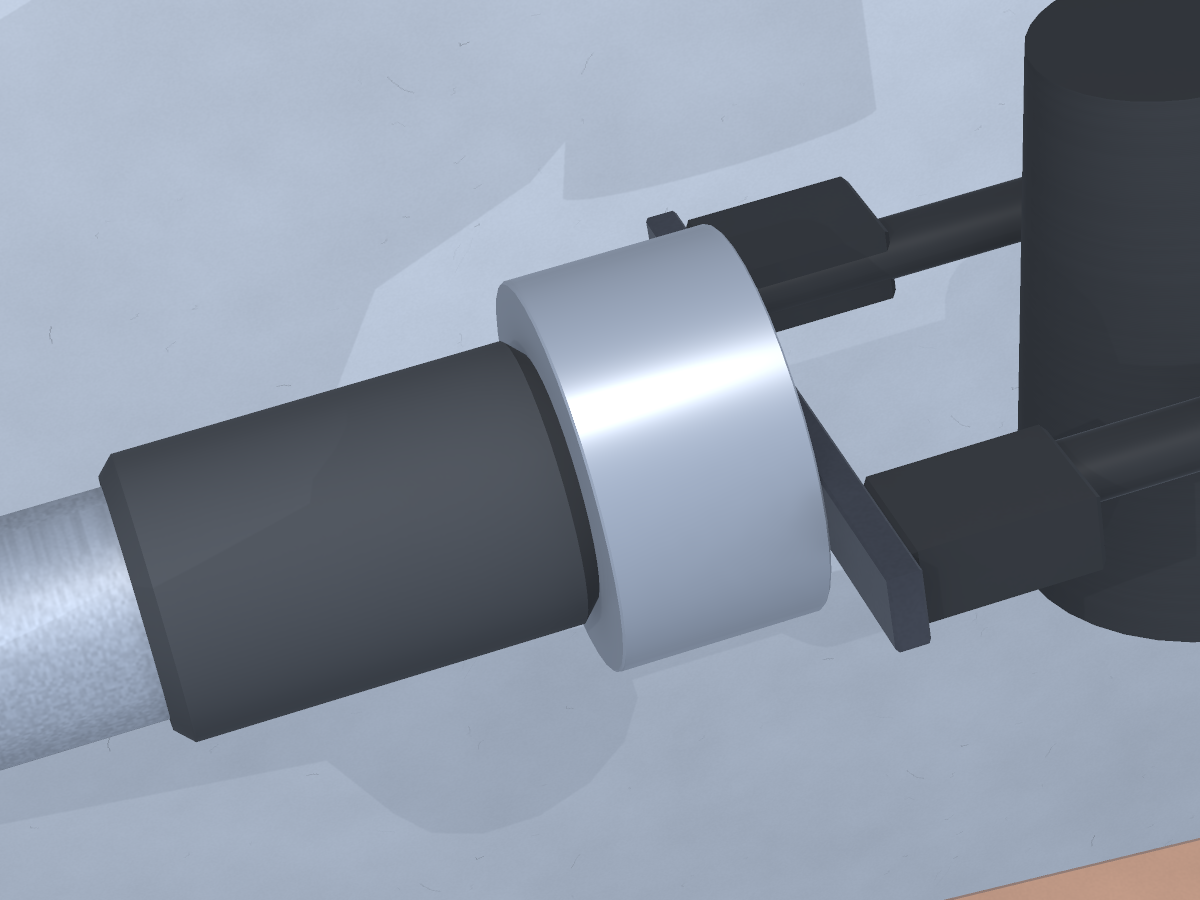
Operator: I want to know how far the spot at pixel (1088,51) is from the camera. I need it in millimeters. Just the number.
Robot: 564
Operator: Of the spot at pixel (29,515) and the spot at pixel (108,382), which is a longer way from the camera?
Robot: spot at pixel (108,382)
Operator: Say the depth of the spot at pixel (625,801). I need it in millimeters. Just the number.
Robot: 1003
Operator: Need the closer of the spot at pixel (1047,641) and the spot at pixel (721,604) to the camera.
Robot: spot at pixel (721,604)
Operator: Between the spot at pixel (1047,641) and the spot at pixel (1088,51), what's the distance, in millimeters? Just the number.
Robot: 465
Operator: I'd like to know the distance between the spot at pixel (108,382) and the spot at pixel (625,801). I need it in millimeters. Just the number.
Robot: 252
